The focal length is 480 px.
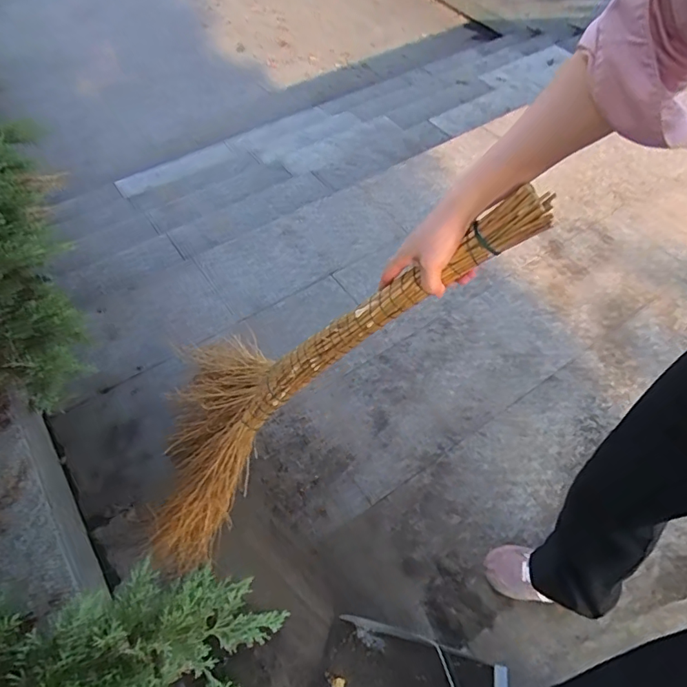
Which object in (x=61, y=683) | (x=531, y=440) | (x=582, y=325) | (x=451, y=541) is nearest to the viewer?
(x=61, y=683)

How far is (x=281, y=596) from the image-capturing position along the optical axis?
3.083 feet

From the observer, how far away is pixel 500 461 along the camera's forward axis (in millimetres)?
1136

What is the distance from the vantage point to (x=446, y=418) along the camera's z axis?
1194mm

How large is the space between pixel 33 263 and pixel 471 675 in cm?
118.7

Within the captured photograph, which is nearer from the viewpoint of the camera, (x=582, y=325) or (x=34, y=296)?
(x=34, y=296)

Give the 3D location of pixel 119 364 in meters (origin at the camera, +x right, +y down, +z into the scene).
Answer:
(-0.594, 0.056, 1.271)

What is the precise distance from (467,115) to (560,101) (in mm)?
2110

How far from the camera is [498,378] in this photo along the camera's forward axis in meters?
1.27

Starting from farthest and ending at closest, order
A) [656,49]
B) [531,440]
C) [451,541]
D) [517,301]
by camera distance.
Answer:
1. [517,301]
2. [531,440]
3. [451,541]
4. [656,49]

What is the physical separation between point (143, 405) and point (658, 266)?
5.132 ft

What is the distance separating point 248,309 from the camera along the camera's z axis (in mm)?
1403

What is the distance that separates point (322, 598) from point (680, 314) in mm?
1218

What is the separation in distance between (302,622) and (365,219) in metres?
1.23

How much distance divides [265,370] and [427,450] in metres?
0.53

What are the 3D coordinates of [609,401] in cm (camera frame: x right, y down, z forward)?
(66.9, 14.6, 120.6)

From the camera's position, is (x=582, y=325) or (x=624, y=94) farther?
(x=582, y=325)

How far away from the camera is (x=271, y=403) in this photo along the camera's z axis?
74.8cm

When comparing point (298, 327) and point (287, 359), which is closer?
point (287, 359)

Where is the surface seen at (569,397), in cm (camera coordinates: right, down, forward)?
(58.0, 13.9, 123.1)

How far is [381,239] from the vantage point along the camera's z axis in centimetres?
155.0

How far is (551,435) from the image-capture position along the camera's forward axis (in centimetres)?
117.1

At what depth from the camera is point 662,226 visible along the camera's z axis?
1.76 metres
